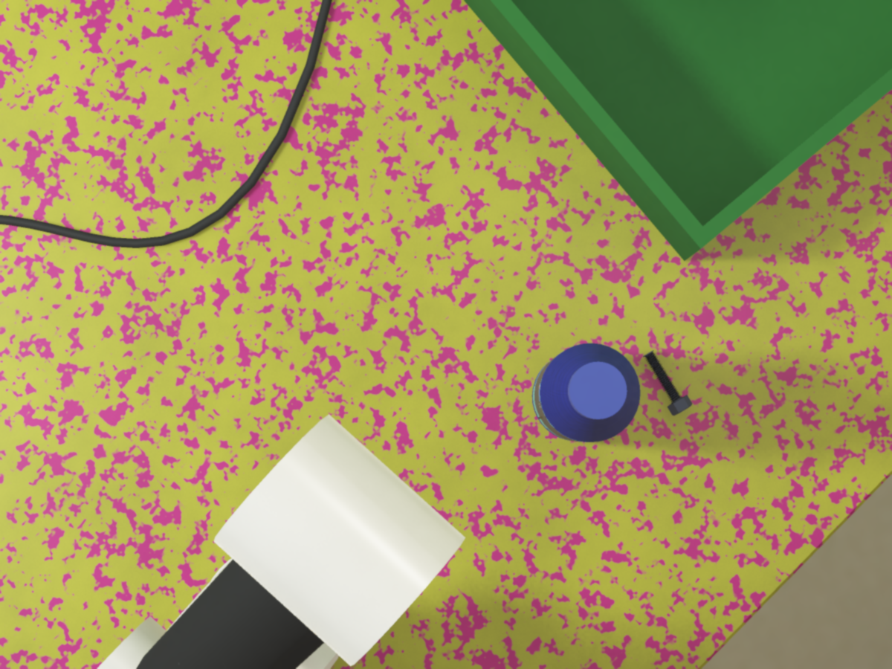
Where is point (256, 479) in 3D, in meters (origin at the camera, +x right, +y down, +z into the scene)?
(-0.116, 0.089, 1.104)

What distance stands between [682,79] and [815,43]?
0.09 m

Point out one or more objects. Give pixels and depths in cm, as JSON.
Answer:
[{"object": "bottle", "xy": [586, 393], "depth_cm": 93.8}]

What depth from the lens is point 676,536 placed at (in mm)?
1101

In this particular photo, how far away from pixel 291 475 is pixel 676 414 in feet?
1.51

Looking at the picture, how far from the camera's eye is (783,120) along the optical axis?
1111 mm

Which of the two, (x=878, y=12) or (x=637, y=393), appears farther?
(x=878, y=12)

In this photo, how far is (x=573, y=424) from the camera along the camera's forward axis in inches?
38.26

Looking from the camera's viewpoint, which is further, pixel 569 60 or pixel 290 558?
pixel 569 60

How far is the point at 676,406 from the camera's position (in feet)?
3.58

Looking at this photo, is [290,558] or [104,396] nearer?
[290,558]

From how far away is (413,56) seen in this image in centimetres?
111.7

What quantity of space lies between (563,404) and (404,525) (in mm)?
292

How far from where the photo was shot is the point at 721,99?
3.648 feet

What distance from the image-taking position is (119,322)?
1.11 m

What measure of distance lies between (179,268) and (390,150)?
150mm

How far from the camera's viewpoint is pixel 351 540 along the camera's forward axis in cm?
67.8

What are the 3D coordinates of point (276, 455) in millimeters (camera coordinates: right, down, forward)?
(-104, 74, 1104)
